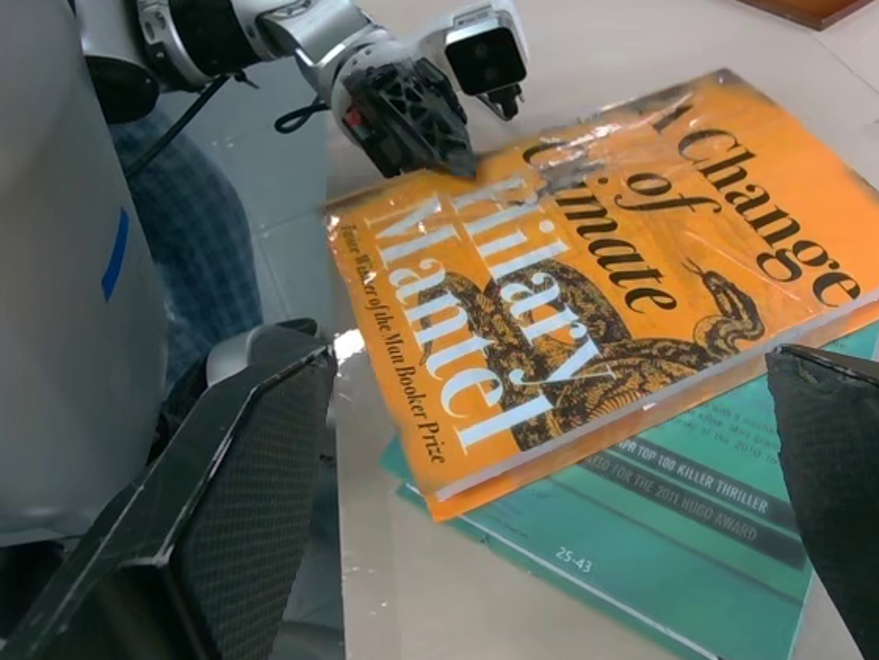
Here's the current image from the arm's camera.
How broad is the book @ 555,301 in mm?
260 millimeters
Tell me the distance from the camera to the book @ 555,301. Report lengths in mm.
290 millimeters
